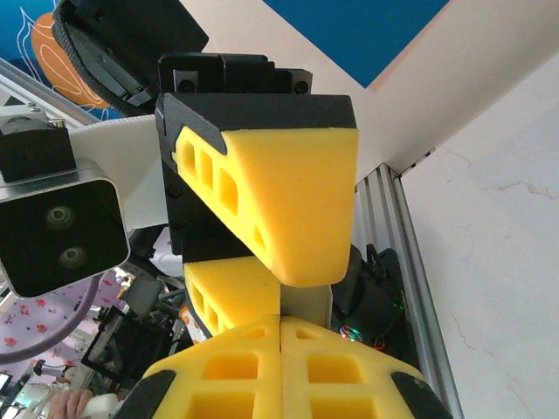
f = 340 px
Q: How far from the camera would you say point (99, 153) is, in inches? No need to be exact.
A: 5
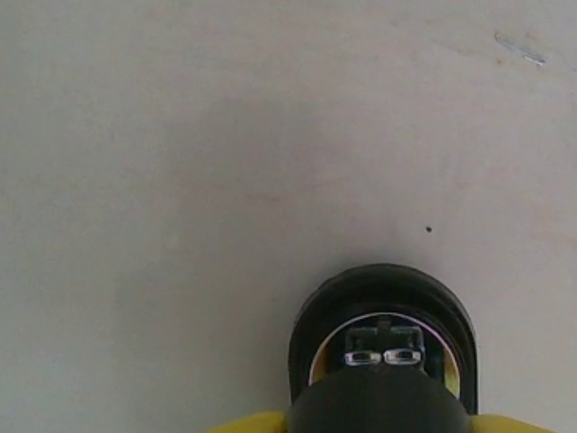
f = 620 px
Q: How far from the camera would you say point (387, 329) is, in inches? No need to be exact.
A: 4
